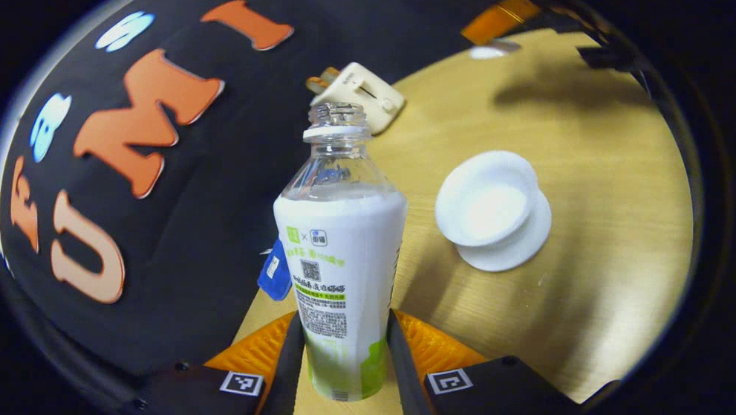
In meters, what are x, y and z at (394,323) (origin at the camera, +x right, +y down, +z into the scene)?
(0.017, 0.075, 0.121)

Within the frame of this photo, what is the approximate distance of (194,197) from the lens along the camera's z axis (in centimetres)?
45.3

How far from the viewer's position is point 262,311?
47.0 cm

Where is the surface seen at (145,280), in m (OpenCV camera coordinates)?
(-0.549, 0.208, 0.369)

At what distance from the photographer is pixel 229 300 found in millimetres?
507

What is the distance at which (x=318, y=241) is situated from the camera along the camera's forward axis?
8.3cm

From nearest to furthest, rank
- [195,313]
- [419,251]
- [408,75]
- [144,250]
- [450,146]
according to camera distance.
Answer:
[419,251] → [450,146] → [144,250] → [195,313] → [408,75]

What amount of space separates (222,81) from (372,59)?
40.1cm

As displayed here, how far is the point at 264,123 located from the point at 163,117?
0.879ft

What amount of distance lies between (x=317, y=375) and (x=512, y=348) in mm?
136

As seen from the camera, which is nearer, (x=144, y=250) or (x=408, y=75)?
(x=144, y=250)

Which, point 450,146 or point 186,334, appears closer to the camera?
point 450,146

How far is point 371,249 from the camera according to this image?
0.087 metres

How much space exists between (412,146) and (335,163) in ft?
0.973

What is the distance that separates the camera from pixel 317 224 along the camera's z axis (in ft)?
0.264

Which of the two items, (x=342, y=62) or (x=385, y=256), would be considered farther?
(x=342, y=62)

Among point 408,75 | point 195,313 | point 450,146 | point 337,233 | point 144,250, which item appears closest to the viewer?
point 337,233

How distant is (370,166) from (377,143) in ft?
1.261

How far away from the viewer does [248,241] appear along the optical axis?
537mm

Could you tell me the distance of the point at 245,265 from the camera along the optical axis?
534 mm

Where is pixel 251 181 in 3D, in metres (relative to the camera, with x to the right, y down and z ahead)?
(-0.285, -0.074, 0.530)

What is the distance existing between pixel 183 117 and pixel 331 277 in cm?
58.3

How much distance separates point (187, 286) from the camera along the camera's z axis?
17.32 inches
